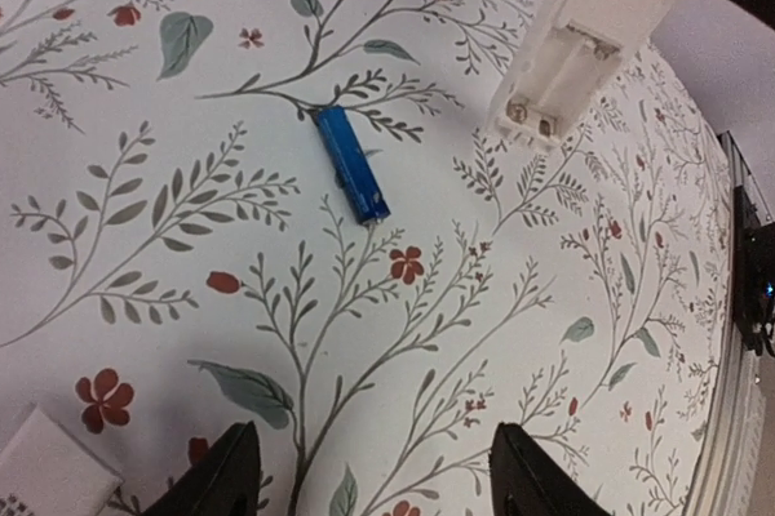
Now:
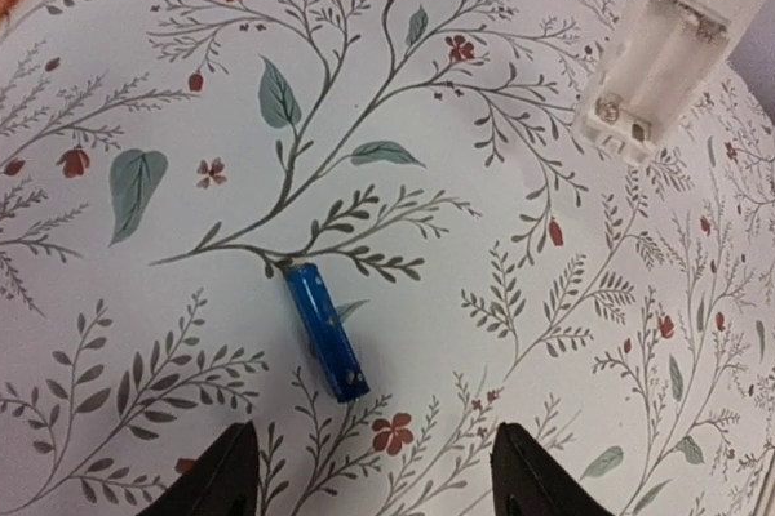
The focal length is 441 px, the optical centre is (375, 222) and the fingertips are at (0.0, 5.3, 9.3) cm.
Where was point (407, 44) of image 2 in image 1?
out of view
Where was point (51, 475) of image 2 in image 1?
[65, 294]
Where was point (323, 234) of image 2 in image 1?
[344, 95]
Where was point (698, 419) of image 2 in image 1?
[650, 316]
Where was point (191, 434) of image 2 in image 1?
[226, 247]
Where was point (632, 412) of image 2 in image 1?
[596, 291]
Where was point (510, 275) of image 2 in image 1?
[490, 155]
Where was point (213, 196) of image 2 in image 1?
[253, 55]
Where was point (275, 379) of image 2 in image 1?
[305, 202]
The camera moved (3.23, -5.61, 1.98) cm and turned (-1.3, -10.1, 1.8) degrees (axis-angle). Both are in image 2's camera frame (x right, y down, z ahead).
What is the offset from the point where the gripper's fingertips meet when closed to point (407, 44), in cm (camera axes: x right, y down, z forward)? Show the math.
Same point in image 1: out of view, so can't triangulate
Depth by eye ≈ 18.1 cm
Right of the camera ≈ 1.4 cm
Down from the camera ≈ -7.7 cm
From the fingertips = (right, down, depth) - fingertips = (1.4, -7.7, 18.1) - (0.0, 5.3, 9.3) = (1.4, -13.0, 8.8) cm
Between the fingers? no
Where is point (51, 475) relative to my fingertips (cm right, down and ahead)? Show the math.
Same point in image 1: (65, 294)
Lens distortion: too large to triangulate
Depth by eye ≈ 9.2 cm
Right of the camera ≈ -9.7 cm
Down from the camera ≈ 7.6 cm
From the fingertips = (right, down, depth) - fingertips = (-9.7, 7.6, 9.2) - (0.0, 5.3, 9.3) = (-9.7, 2.3, -0.1) cm
Between the fingers? no
